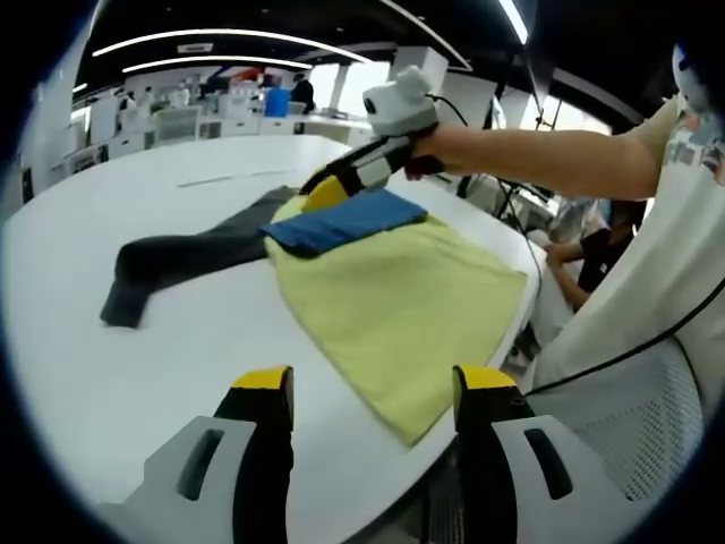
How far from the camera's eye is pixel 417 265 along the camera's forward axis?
12.35 inches

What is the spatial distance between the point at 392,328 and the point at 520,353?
99.5 centimetres

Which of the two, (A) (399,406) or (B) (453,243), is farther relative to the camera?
(B) (453,243)

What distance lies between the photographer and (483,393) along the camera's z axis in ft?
0.267

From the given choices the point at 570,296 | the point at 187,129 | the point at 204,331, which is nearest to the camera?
the point at 204,331

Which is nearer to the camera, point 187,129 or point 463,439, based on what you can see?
point 463,439

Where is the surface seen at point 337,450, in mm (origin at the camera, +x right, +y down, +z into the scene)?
(-23, 116, 123)

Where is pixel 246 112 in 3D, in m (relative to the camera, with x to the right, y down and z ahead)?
(-1.191, -1.497, 1.687)

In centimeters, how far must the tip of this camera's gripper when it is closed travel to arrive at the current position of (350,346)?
7.0

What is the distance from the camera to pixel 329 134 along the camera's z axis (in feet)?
9.545

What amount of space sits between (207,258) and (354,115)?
5.499 metres

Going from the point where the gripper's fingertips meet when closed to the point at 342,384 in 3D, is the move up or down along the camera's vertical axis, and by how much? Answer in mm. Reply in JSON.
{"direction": "down", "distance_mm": 33}

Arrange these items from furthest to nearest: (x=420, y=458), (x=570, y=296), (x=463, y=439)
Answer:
(x=570, y=296)
(x=420, y=458)
(x=463, y=439)

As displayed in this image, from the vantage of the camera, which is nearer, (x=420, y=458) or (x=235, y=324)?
(x=420, y=458)

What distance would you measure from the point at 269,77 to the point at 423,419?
552.9 cm

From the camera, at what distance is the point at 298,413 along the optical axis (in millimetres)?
138

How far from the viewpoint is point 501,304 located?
28.9 centimetres

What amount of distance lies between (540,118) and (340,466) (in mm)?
1968

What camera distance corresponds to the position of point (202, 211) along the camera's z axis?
29.8 centimetres

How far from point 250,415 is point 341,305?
0.527 feet

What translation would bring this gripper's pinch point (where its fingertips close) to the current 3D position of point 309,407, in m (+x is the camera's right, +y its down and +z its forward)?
(-0.040, 0.043, 0.018)

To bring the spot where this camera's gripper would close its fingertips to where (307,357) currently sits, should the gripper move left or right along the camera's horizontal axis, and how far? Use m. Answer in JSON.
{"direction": "left", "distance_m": 0.048}

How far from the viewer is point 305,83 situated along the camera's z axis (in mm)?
3275

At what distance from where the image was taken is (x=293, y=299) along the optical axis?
0.708 feet

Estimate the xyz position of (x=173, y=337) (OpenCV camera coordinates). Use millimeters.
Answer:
(-164, 55, 143)

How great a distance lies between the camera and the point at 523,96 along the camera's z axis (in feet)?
9.124

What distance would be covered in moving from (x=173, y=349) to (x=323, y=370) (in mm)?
126
